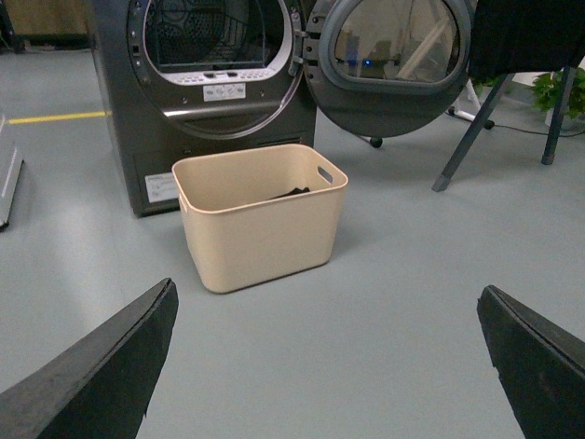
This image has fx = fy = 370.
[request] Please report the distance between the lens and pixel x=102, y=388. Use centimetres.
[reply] 6.7 cm.
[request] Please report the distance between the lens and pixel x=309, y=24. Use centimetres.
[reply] 100.9 cm.
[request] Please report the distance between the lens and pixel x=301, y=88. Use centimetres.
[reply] 109.5 cm.
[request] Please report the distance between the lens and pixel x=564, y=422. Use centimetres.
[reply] 7.3 cm.
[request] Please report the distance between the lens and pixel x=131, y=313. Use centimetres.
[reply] 8.2 cm.
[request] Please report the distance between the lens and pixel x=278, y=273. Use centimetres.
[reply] 90.5 cm.
